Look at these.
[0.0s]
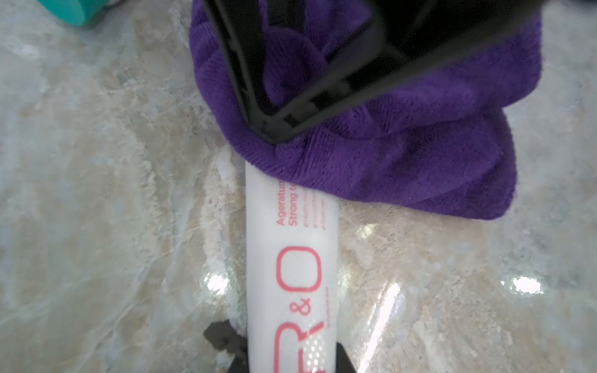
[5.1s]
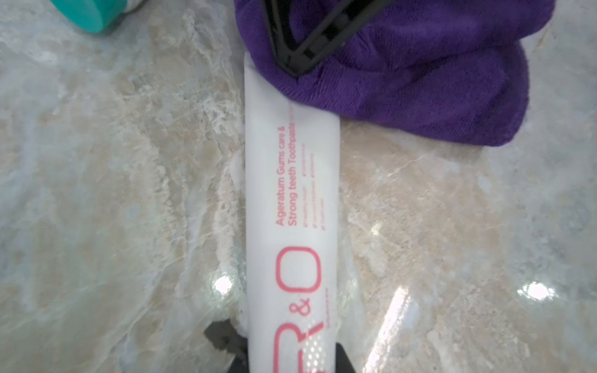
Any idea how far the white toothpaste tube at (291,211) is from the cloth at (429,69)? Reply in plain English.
It comes to 9.7 centimeters.
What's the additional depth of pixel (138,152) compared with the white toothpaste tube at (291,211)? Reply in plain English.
2.3 centimeters, approximately.
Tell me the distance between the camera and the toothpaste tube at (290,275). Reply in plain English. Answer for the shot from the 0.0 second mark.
It's about 8.0 centimeters away.
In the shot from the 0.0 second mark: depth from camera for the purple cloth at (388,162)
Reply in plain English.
It's about 10.3 centimeters away.
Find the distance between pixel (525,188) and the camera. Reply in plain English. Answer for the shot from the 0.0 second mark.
Roughly 13.9 centimeters.
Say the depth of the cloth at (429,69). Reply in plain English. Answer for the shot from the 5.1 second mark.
Around 13.0 centimeters.
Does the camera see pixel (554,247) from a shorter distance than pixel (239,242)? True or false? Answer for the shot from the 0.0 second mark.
false
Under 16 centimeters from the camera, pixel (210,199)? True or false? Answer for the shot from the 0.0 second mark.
true
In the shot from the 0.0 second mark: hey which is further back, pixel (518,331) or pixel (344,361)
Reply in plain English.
That's pixel (518,331).
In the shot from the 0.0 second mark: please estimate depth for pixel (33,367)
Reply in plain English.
Estimated at 8.5 centimeters.
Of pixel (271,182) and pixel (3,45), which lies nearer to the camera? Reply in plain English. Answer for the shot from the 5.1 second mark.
I'd say pixel (271,182).
